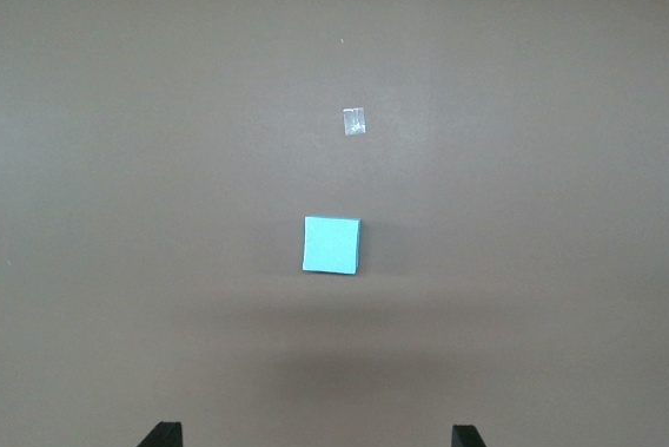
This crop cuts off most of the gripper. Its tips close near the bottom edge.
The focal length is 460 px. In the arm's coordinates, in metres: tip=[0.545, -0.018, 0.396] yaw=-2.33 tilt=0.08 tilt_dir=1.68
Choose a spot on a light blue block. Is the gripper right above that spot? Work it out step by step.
Light blue block: pixel (331, 245)
Going straight down, the gripper lands at: (355, 268)
Offset right in the picture ≈ -0.026 m
Offset up in the picture ≈ 0.026 m
Picture right, in the arm's axes = (cos(yaw), sin(yaw)) = (cos(-2.33), sin(-2.33)) = (-0.688, -0.725)
Picture up, in the arm's axes = (-sin(yaw), cos(yaw)) = (0.725, -0.688)
Move = offset right · picture right + offset up · picture up = -0.026 · (-0.688, -0.725) + 0.026 · (0.725, -0.688) = (0.037, 0.001) m
New position = tip + move = (0.545, -0.018) + (0.037, 0.001) = (0.582, -0.017) m
Distance to move = √(0.037² + 0.001²) = 0.037 m
Lined up (within 0.02 m)? 0.037 ≥ 0.02, so no
